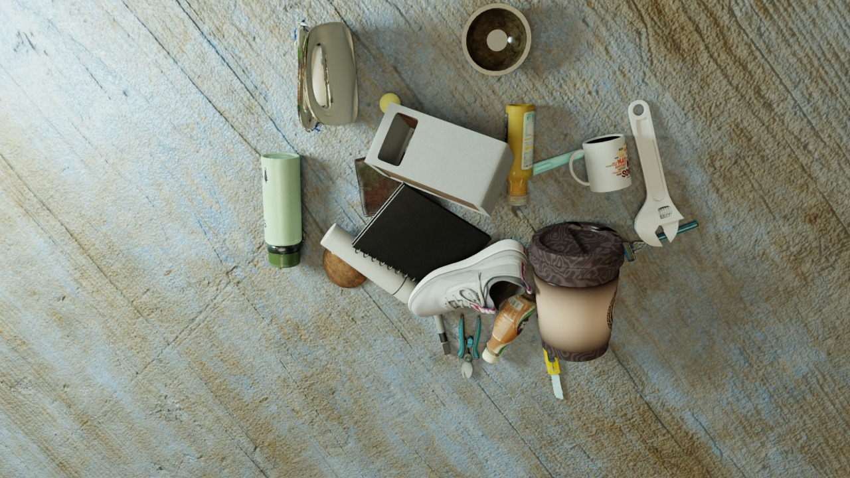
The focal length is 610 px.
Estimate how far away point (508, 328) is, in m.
1.218
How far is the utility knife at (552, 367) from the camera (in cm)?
127.8
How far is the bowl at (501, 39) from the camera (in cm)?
108.4
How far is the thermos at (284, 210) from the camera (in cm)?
123.8
